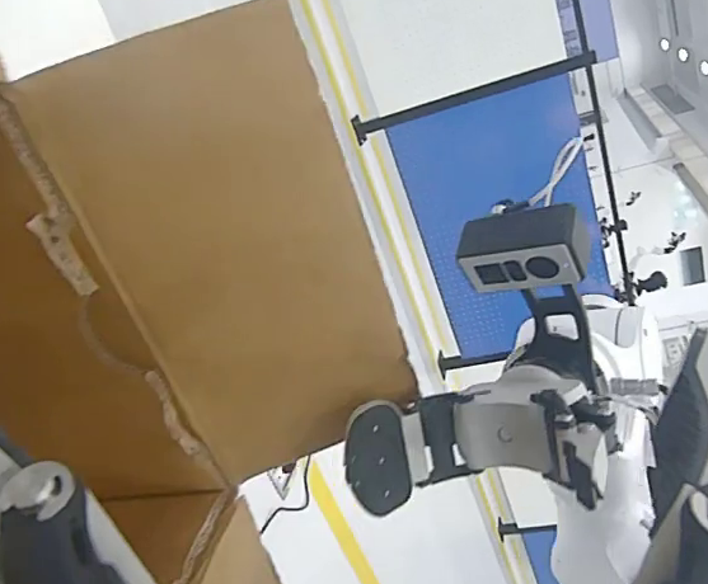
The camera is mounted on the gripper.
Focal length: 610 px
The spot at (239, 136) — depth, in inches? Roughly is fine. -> around 11 inches
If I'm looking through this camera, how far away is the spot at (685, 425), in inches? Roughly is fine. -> around 4 inches
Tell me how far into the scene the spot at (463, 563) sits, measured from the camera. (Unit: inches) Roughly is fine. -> around 133 inches
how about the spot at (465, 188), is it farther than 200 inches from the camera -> no
